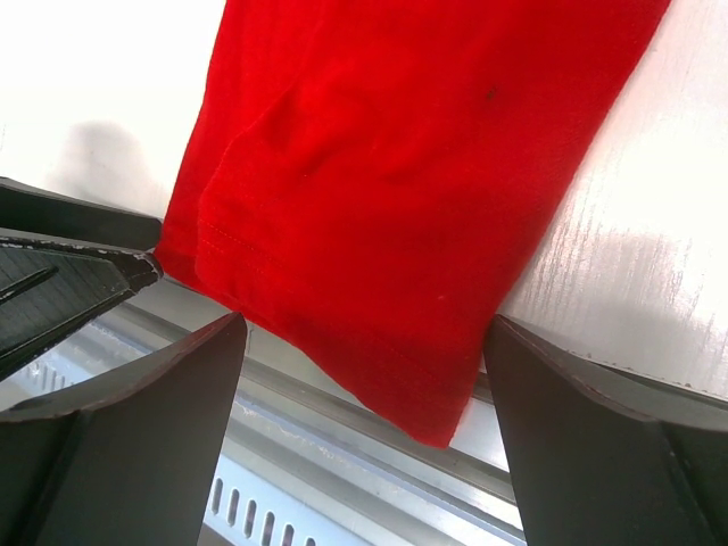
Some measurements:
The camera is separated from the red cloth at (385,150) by 6.5 in.
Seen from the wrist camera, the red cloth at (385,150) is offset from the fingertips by 0.3 in to the right.
